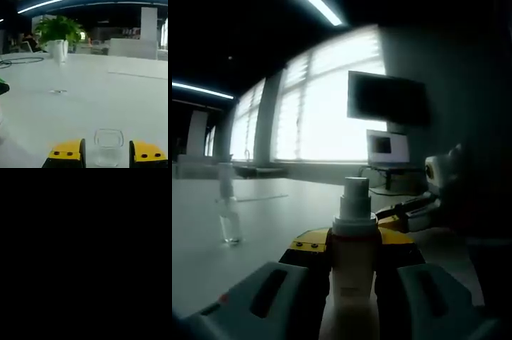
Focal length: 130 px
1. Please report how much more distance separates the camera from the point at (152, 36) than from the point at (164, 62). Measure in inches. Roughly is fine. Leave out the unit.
148
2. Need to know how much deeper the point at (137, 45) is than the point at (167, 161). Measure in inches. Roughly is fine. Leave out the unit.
41
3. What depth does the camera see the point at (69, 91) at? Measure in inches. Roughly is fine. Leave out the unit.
13
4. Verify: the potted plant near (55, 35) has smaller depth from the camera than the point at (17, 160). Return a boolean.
false
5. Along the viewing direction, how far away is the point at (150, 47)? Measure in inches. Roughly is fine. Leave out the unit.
41
